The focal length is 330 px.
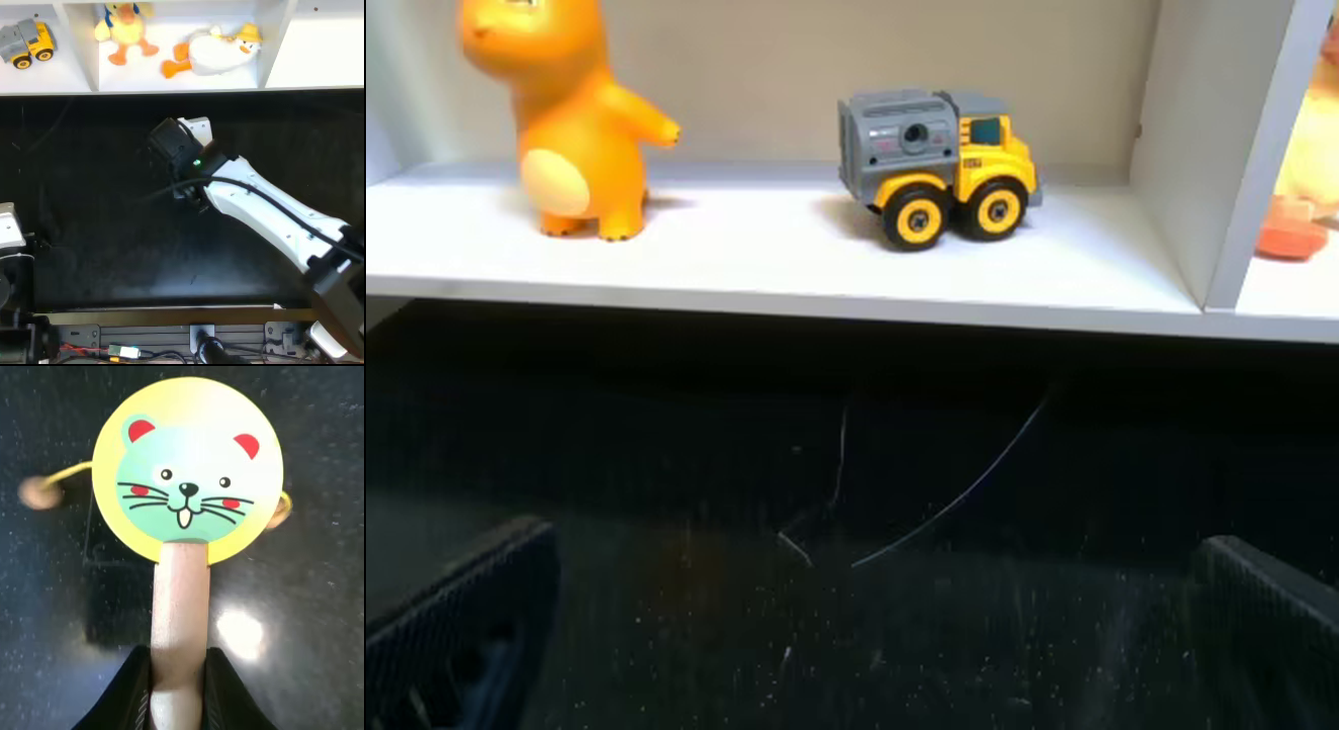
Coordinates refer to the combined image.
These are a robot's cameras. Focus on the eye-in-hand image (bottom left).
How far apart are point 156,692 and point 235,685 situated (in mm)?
17

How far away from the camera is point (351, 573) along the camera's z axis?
5.46 inches

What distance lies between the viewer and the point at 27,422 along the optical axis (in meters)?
0.121

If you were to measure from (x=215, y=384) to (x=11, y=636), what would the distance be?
11.7cm

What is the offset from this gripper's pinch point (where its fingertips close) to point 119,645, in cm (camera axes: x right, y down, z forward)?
(-2.4, 0.8, 3.5)

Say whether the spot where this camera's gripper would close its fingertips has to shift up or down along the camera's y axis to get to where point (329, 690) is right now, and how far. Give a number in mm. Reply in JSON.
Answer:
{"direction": "down", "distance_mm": 32}

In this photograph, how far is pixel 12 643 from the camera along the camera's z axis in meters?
0.130

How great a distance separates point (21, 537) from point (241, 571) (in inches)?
3.41

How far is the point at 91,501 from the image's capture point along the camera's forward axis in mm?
126

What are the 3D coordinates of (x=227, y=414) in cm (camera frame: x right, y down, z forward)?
(1.1, -3.3, 8.3)

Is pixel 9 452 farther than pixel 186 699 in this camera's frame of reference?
Yes

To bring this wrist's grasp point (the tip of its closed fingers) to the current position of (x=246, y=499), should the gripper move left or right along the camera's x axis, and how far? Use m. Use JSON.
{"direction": "right", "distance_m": 0.018}

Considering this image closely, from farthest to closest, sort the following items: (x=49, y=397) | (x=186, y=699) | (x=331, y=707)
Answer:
(x=331, y=707)
(x=49, y=397)
(x=186, y=699)

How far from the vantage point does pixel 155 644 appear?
84 millimetres

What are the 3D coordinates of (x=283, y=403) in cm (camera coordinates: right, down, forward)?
(3.9, -5.6, 12.8)

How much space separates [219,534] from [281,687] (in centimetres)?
9.1

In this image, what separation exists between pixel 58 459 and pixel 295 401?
9.3cm

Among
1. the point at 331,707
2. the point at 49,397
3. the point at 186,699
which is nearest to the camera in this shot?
the point at 186,699

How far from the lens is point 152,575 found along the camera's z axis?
131 mm

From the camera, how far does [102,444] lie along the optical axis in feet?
0.269

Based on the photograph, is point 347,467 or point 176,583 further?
point 347,467

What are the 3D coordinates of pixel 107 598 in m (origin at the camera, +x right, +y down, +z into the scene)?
(-0.030, 0.020, 0.131)

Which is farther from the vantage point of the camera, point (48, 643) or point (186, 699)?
point (48, 643)

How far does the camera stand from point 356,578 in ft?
0.456

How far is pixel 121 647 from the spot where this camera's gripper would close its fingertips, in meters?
0.043

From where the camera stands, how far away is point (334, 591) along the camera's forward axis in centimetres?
13.9

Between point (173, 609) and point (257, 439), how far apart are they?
0.156 feet
